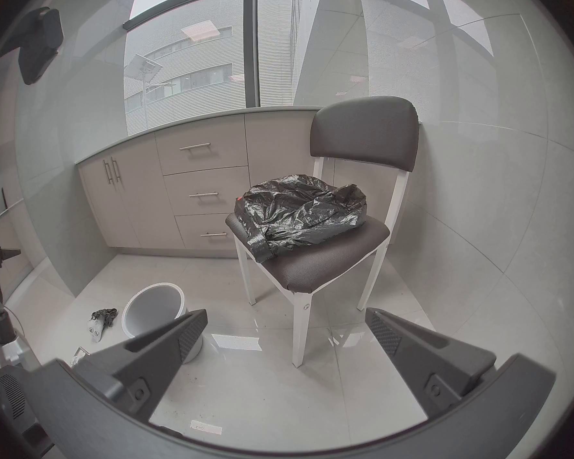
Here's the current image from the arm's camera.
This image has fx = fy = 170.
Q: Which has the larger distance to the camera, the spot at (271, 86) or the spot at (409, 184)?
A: The spot at (271, 86)
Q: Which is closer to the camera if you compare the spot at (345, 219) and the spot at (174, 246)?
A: The spot at (345, 219)
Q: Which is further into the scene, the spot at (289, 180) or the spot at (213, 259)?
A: The spot at (213, 259)
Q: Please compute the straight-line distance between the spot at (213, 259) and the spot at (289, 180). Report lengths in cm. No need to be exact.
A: 77 cm
